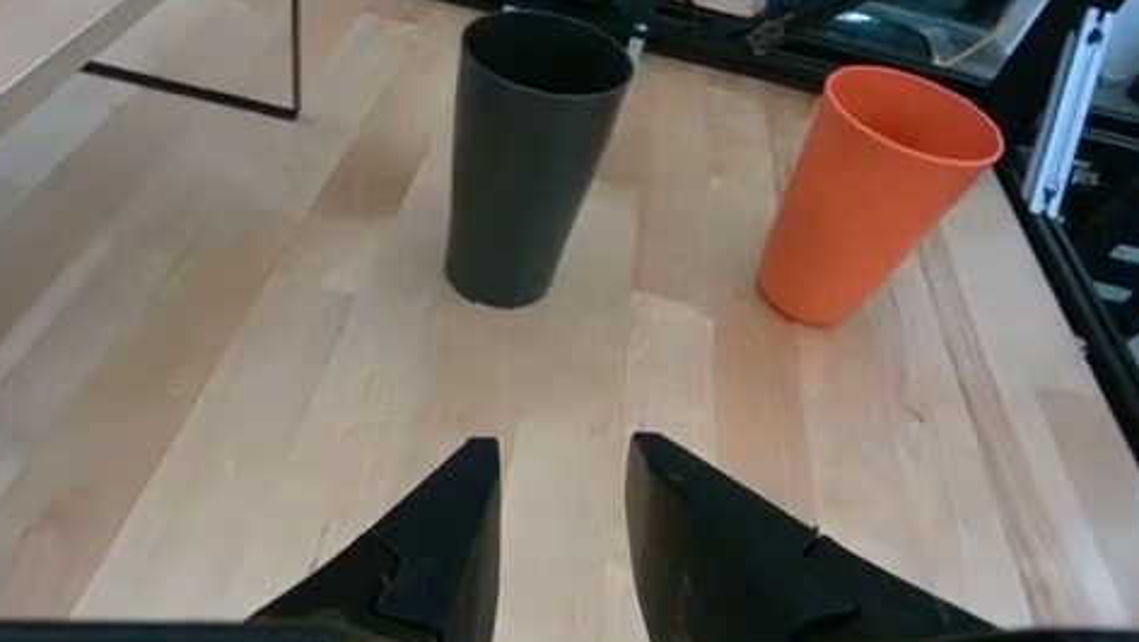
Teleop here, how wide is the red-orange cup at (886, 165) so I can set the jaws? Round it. The red-orange cup at (886, 165): about 0.07 m.
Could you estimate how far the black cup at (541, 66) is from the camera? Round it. It's 0.38 m away.
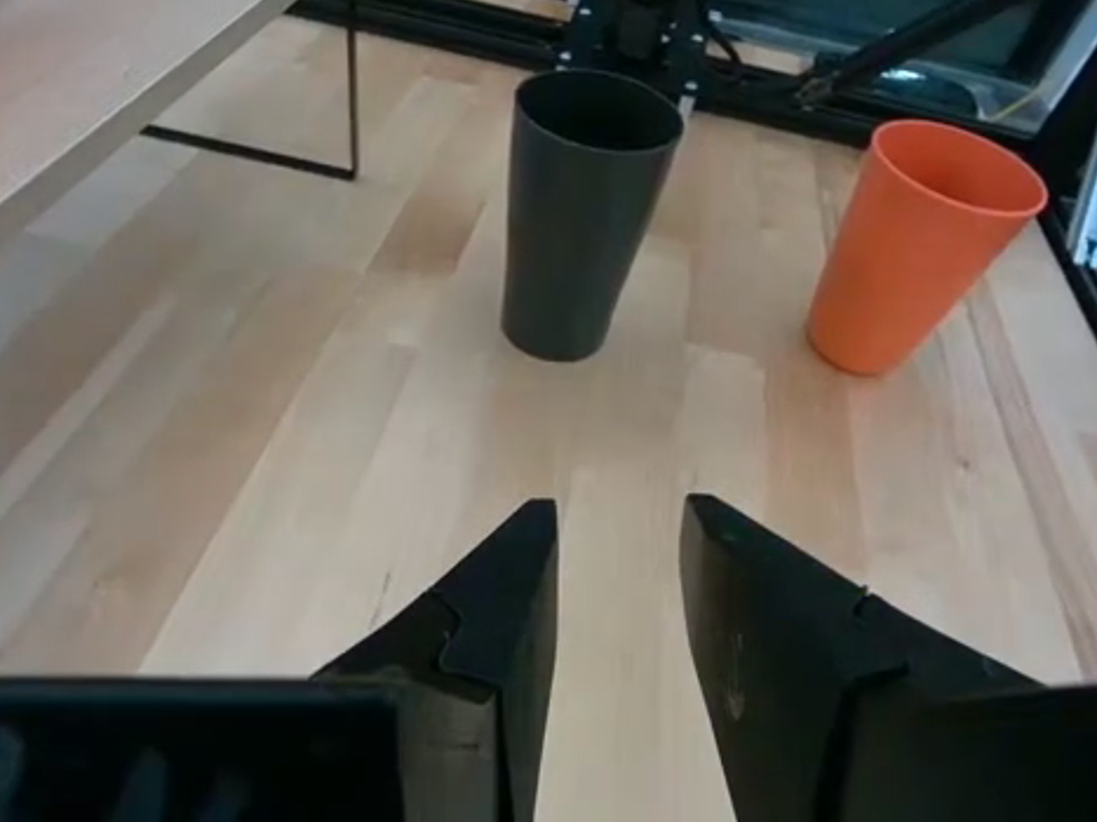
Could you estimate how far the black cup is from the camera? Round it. It's 0.37 m away.
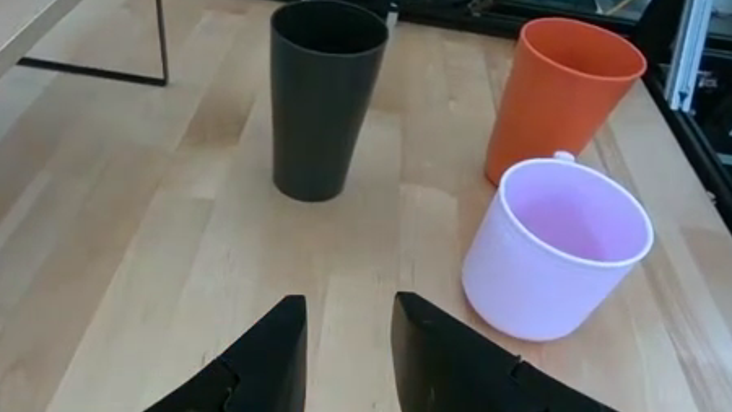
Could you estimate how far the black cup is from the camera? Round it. It's 0.37 m away.
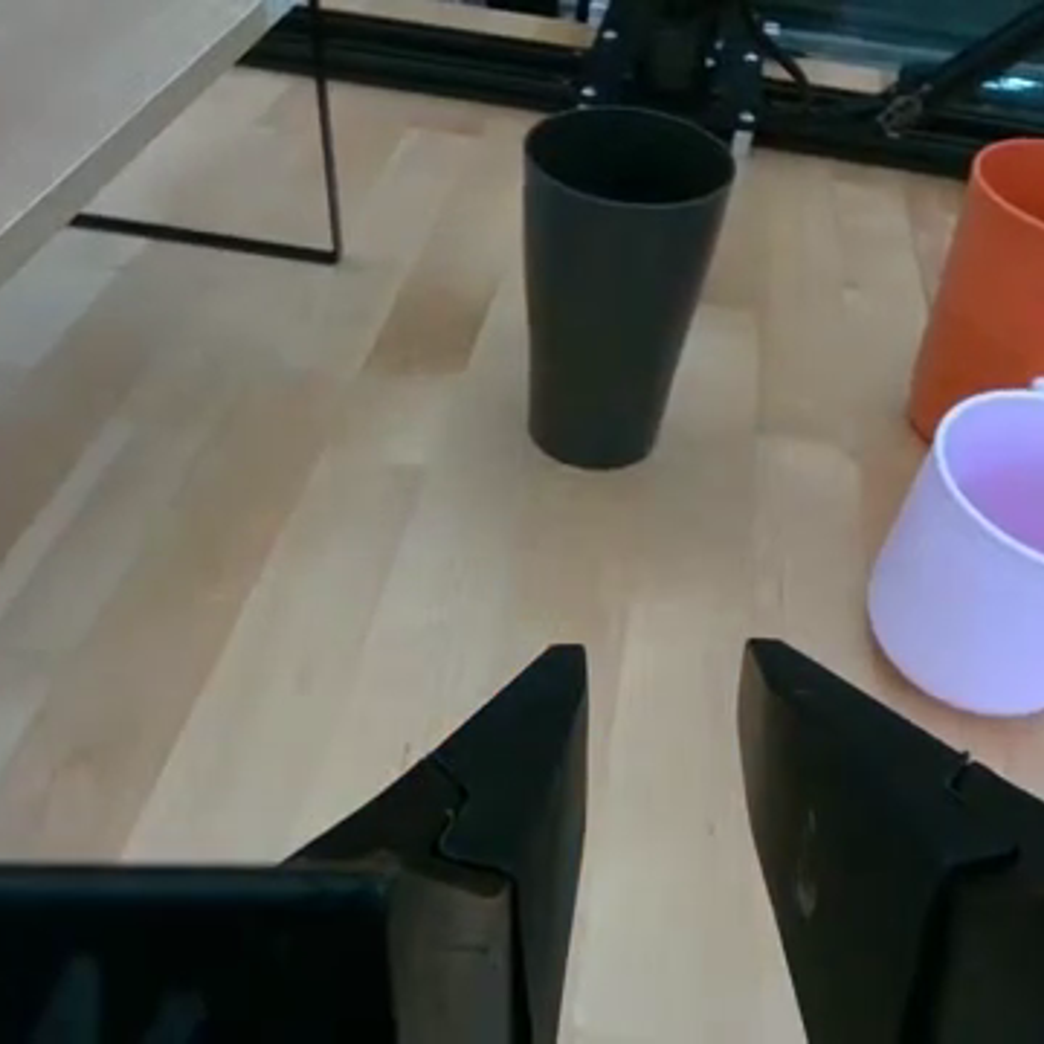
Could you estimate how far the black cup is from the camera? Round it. It's 0.37 m away.
